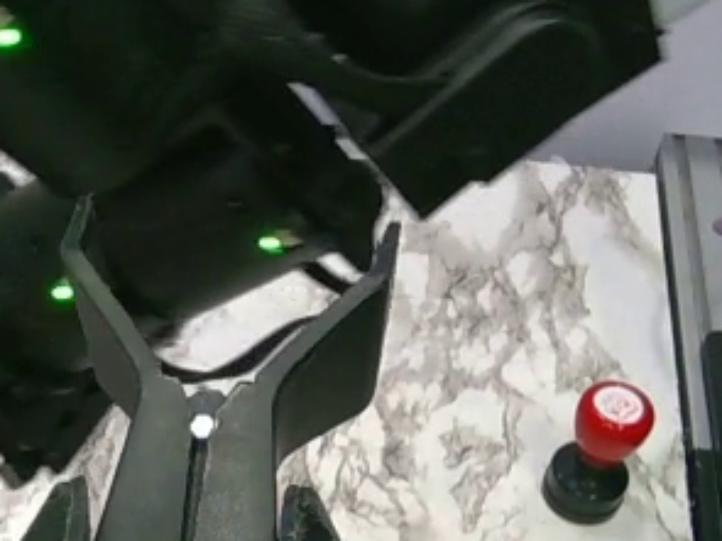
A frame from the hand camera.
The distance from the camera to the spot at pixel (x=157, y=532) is one hundred twenty-six millimetres.
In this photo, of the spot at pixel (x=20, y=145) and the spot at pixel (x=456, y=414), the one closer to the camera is the spot at pixel (x=20, y=145).
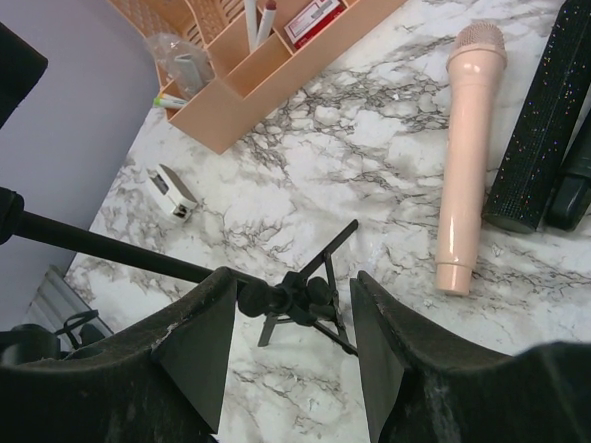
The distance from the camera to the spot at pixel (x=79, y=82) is six hundred fifty-three millimetres.
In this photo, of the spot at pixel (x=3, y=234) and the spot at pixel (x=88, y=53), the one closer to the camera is the spot at pixel (x=3, y=234).
